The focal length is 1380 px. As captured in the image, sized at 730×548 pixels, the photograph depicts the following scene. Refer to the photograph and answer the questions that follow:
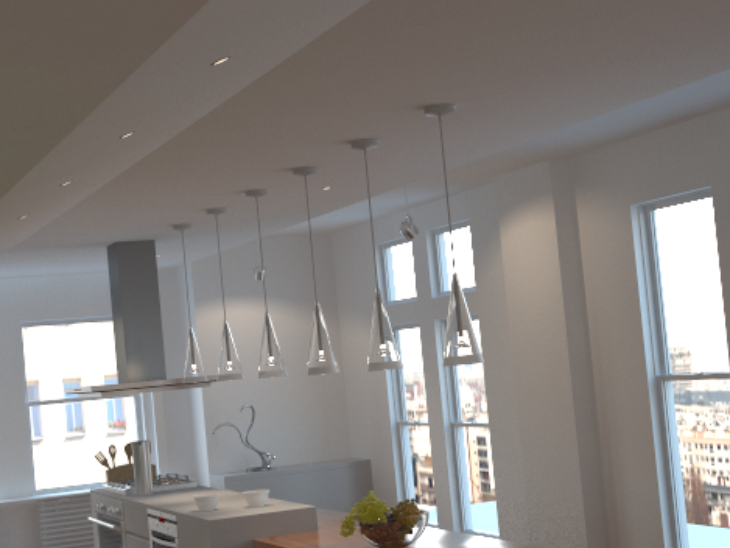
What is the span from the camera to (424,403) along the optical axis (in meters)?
11.0

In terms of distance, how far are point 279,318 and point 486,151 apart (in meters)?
5.53

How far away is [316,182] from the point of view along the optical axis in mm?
7207

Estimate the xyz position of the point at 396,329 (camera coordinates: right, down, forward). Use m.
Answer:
(0.25, 0.45, 11.31)

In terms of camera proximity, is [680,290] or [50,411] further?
[50,411]

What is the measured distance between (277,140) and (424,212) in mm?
4818

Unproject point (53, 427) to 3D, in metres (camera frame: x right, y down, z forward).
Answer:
(-2.67, 1.32, 11.71)

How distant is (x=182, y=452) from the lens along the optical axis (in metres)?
12.0

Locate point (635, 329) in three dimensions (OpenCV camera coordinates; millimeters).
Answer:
(1564, 321, 8062)

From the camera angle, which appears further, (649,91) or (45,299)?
(45,299)

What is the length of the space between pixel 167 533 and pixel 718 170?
11.9ft

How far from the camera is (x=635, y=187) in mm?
7978

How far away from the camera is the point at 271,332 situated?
7.22 meters

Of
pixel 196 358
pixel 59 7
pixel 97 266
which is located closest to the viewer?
pixel 59 7

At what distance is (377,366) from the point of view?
19.2ft

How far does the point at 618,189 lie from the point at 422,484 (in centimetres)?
372

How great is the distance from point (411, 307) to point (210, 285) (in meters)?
1.92

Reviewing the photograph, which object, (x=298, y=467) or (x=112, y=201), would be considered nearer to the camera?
(x=112, y=201)

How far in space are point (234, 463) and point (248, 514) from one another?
450 centimetres

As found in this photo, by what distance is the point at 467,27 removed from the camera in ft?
13.3

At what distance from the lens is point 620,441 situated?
8.27 meters

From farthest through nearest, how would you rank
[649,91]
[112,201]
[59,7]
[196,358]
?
[196,358], [112,201], [649,91], [59,7]

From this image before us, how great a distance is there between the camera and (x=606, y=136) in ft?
25.6
